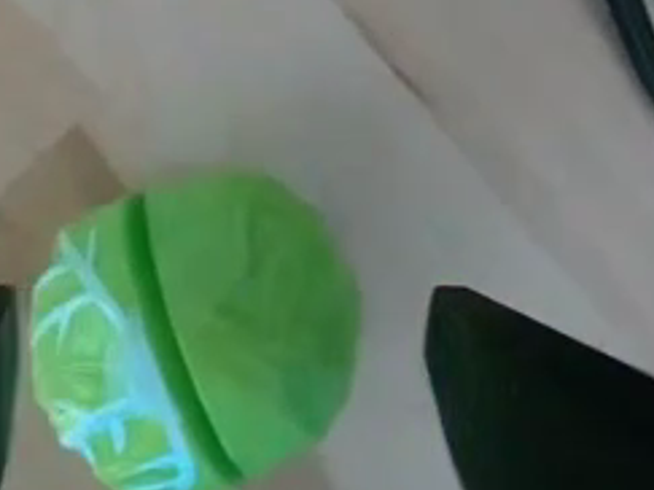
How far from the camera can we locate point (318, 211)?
0.564 ft

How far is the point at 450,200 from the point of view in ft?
0.592

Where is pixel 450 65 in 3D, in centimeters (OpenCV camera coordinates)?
(2.4, -3.6, 17.9)

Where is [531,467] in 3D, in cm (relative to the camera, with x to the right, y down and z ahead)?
(1.9, 2.1, 9.0)

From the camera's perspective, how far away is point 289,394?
5.11 inches

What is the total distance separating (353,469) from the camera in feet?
0.581

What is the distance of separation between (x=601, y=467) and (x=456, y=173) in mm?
106

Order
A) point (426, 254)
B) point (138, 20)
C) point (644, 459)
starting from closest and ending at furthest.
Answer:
1. point (644, 459)
2. point (138, 20)
3. point (426, 254)

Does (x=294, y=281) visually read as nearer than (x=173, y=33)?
Yes

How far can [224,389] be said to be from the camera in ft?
0.409

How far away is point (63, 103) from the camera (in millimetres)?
155

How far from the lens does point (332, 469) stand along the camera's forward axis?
0.176m

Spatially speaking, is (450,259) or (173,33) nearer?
(173,33)

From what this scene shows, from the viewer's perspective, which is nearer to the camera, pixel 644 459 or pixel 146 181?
pixel 644 459

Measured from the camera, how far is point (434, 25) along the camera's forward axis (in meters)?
0.177

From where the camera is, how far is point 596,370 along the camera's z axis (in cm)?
8.9

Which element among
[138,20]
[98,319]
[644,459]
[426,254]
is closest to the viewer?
[644,459]

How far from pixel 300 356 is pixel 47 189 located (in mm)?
60

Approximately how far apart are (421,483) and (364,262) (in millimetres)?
45

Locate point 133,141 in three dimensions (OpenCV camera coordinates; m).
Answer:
(-0.036, -0.019, 0.160)

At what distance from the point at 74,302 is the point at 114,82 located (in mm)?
53

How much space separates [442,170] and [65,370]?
8.8 centimetres

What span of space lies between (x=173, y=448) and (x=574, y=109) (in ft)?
0.365
